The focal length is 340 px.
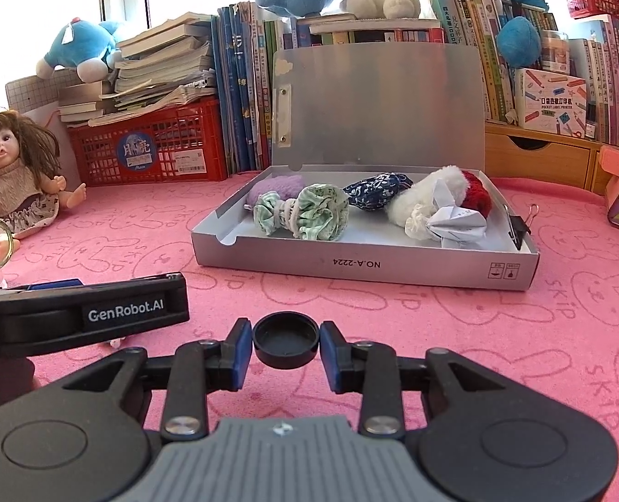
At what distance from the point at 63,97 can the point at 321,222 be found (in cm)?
64.9

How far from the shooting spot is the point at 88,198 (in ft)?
1.83

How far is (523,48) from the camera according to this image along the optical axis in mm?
363

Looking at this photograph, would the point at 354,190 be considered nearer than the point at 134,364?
No

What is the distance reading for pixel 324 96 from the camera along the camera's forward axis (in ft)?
1.55

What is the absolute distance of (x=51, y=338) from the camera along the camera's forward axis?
0.281 feet

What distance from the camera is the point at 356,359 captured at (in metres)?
0.10

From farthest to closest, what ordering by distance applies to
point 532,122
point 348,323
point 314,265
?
1. point 532,122
2. point 314,265
3. point 348,323

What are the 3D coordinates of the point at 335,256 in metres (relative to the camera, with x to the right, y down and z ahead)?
(0.020, 0.005, 0.268)

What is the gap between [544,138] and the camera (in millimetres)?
412

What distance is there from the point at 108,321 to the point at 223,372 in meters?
0.05

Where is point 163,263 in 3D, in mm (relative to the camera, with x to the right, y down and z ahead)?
(-145, 13, 318)

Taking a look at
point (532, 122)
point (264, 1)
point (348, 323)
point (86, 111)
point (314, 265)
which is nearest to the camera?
point (348, 323)

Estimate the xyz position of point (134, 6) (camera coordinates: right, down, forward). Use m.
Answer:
(-0.453, -0.654, 0.644)

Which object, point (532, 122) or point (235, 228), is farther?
point (532, 122)

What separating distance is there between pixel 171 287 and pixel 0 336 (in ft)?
0.24

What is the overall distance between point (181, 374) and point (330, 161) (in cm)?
45.1

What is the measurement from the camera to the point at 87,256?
34.3 centimetres

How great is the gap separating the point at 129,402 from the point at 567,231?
17.52 inches

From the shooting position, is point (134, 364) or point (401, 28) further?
point (401, 28)

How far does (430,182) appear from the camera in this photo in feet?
1.00

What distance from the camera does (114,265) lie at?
0.32 metres

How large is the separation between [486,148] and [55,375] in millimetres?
576
